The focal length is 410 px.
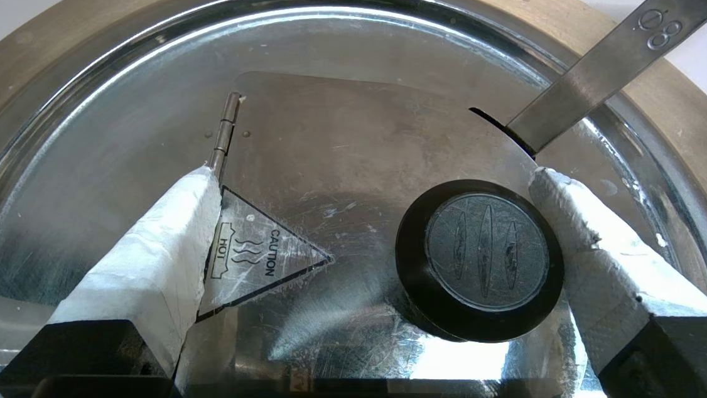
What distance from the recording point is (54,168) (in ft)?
0.407

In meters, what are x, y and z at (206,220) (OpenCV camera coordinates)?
(-0.034, 0.005, 0.094)

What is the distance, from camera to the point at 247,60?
15.4 cm

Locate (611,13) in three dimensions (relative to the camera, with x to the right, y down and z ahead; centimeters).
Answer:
(11.9, -8.5, 19.2)

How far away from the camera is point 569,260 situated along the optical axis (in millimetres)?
89

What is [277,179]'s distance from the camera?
0.347 feet

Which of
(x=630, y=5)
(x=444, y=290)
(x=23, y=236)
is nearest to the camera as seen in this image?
(x=444, y=290)

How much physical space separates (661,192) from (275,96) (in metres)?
0.135

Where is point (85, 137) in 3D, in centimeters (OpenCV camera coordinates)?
(-8.7, -2.0, 12.9)

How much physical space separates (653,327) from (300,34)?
0.479ft

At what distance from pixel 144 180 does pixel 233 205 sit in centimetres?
2.8

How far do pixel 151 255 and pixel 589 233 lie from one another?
3.39 inches

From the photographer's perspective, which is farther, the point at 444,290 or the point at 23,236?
the point at 23,236

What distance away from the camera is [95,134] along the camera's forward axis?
129mm

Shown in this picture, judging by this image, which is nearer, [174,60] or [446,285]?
[446,285]

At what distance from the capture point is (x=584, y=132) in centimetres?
15.5

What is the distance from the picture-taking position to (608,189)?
0.480ft

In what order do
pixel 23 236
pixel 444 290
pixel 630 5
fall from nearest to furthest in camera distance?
pixel 444 290
pixel 23 236
pixel 630 5

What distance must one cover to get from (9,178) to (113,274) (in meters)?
0.085

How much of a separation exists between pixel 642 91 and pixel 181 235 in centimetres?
17.2

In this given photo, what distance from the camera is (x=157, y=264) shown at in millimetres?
73

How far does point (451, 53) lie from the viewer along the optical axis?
16.6 cm
